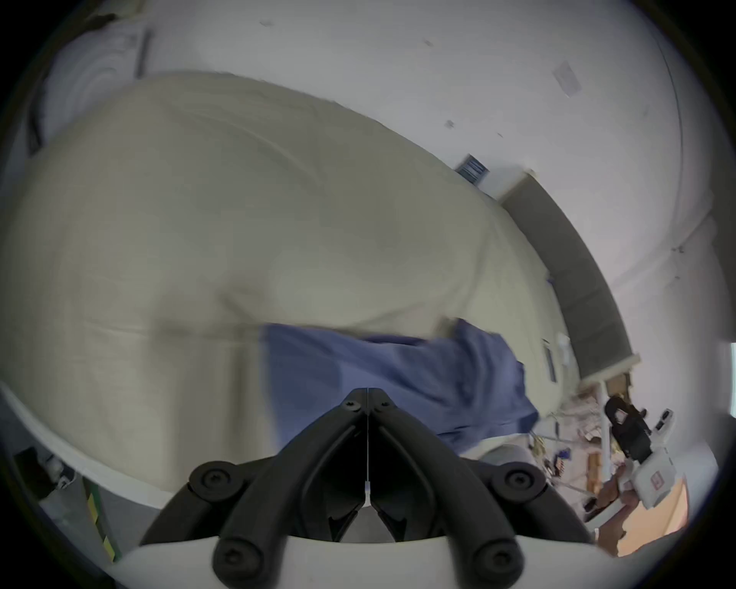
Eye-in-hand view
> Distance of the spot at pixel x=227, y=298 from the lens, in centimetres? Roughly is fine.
Around 19 centimetres
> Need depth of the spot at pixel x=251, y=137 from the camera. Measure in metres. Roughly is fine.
Around 0.33 metres
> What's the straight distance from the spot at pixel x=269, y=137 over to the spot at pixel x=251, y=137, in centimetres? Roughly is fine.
Around 4 centimetres
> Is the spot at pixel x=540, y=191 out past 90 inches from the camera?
Nope
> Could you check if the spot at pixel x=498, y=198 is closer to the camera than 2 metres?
Yep
